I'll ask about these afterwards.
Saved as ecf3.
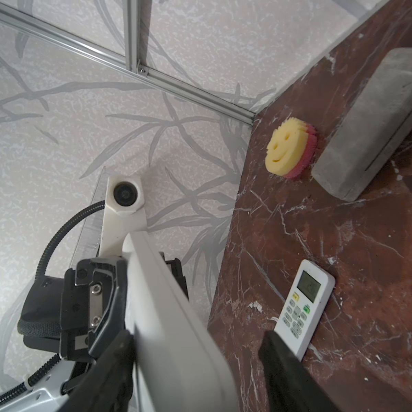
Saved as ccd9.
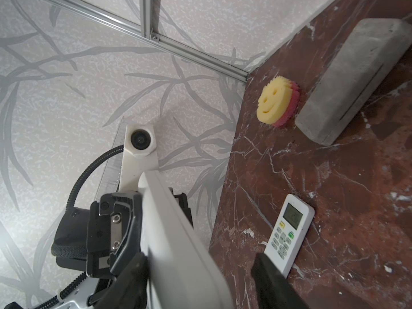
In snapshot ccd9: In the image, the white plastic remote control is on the right.
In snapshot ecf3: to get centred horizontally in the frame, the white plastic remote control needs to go left.
